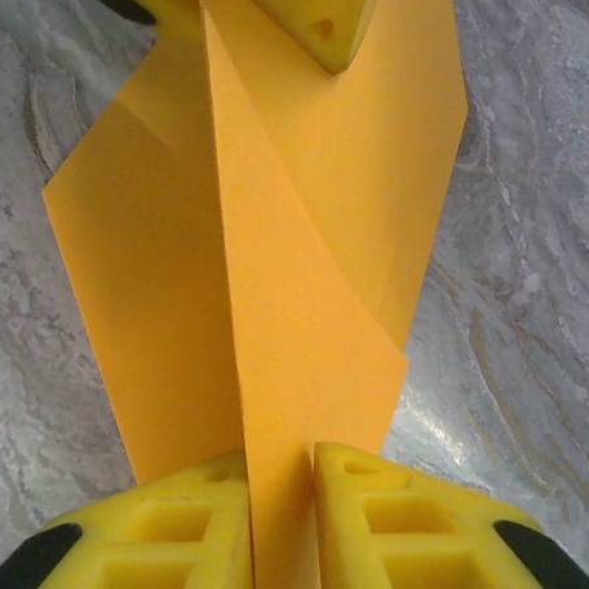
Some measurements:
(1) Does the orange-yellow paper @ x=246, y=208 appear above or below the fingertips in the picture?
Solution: The orange-yellow paper @ x=246, y=208 appears above the fingertips in the picture.
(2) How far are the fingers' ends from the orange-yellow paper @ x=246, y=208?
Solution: The distance from the fingertips to the orange-yellow paper @ x=246, y=208 is 5 cm.
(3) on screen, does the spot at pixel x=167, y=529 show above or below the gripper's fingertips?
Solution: In the photo, the spot at pixel x=167, y=529 is below the gripper's fingertips.
